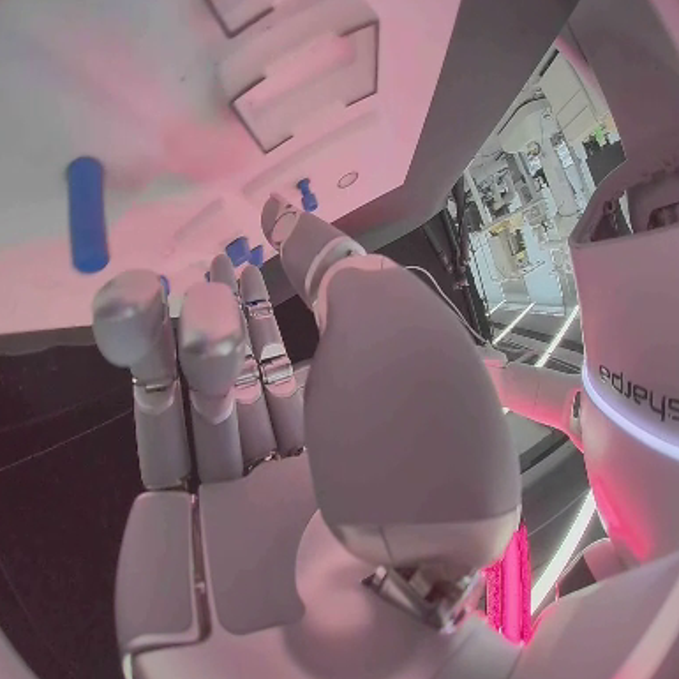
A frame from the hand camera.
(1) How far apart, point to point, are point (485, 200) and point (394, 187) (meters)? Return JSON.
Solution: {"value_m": 3.966}
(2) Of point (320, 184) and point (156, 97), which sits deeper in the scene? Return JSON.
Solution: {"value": "point (320, 184)"}
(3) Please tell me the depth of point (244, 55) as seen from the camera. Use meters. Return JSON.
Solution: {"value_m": 0.057}
